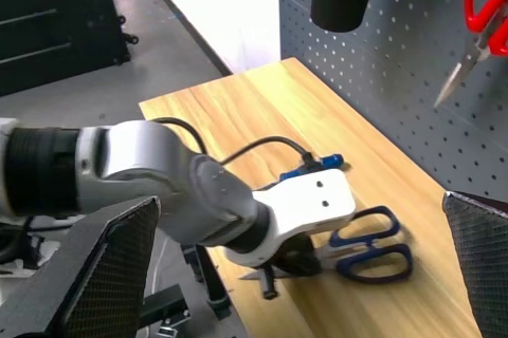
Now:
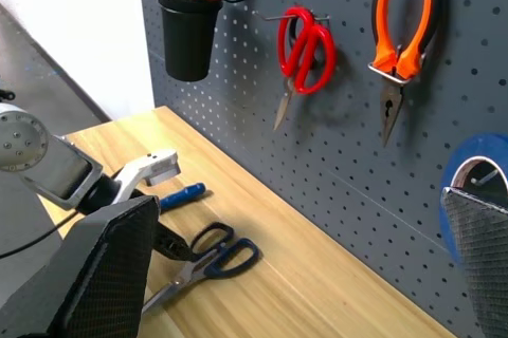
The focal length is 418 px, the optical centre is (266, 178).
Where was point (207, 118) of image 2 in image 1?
[346, 75]
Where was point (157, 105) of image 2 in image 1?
[284, 56]
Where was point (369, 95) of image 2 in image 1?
out of view
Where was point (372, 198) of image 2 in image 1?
out of view
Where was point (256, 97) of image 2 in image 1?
[419, 54]
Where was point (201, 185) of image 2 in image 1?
[339, 157]
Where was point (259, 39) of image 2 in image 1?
out of view
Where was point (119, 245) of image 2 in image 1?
on the gripper
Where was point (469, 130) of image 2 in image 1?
out of view
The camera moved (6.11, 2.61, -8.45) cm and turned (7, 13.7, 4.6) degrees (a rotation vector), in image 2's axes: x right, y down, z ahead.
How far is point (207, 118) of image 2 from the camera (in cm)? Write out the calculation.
Same point in image 1: (346, 75)
Lens distortion: small
Without the rotation = (346, 75) rotated by (-7, -13.7, -4.6) degrees = (238, 127)
Parallax in x = 238 − 207 = 31 px
Pixels from centre = 238 − 266 = -28 px
Depth = (focal length × move right − pixels from centre × move ahead) ÷ parallax = (418 × 6.11 − (-28) × (-8.45)) ÷ 31 = (2553.98 − 236.6) ÷ 31 = 2317.38 ÷ 31 = 74.8 cm
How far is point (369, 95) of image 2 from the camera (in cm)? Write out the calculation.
Same point in image 1: out of view, so can't triangulate
Depth by eye ≈ 43.5 cm
